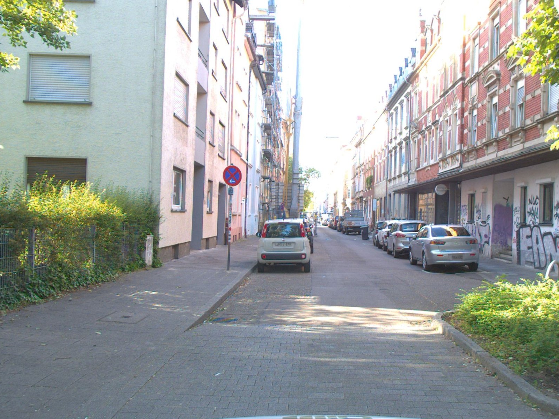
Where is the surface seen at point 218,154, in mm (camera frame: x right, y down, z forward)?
(-2776, -2408, 25795)

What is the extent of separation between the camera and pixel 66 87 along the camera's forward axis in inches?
633

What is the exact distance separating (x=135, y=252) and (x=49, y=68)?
19.7 ft

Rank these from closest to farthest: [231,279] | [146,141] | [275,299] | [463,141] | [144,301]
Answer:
1. [144,301]
2. [275,299]
3. [231,279]
4. [146,141]
5. [463,141]

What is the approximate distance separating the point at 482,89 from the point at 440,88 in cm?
883

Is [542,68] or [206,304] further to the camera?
[206,304]

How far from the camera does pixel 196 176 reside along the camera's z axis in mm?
22754

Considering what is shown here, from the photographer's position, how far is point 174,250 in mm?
18445

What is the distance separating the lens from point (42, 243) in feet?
29.9

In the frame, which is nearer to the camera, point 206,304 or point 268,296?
point 206,304

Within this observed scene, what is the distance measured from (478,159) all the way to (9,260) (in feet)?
71.9

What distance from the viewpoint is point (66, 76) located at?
1610cm

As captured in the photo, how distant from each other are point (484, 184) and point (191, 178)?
43.5ft

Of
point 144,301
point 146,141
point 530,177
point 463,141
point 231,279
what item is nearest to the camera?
point 144,301

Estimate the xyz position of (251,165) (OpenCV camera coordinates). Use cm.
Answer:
(-197, -296, 3972)

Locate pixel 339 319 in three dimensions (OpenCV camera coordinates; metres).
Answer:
(0.95, 1.67, 8.94)

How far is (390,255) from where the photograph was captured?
25.4 m

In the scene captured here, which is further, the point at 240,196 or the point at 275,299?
the point at 240,196

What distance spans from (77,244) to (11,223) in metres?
2.07

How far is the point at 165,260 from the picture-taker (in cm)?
1670

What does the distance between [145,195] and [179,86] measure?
13.8 feet

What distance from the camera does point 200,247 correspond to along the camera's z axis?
22766mm

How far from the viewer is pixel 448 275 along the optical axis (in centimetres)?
1695
